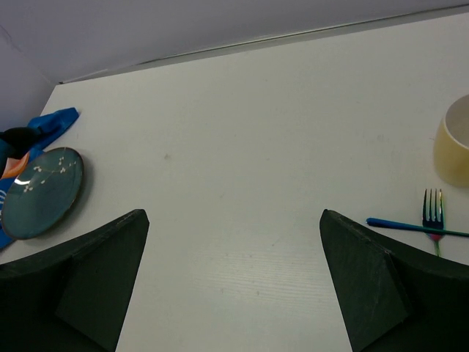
Operator: Sweeping a ruler's edge bottom-to-top across the picture, which object does it meet first, the blue utensil handle located at (407, 226) or the cream cup located at (453, 149)?
Robot: The blue utensil handle
Operator: Suppose the lens faces north horizontally: is the cream cup located at (453, 149) more to the east or west of the image centre?
Robot: East
Operator: If this photo were printed as a transparency, would the fork located at (433, 212) appear on the left or right when viewed face-up?
Robot: Right
Operator: Tapping the cream cup located at (453, 149) on its left edge sends it which way, away from the centre or toward the centre of the image?
Robot: Away from the centre
Operator: Which half of the photo should I crop off to keep the fork located at (433, 212), left or right?
Robot: Left
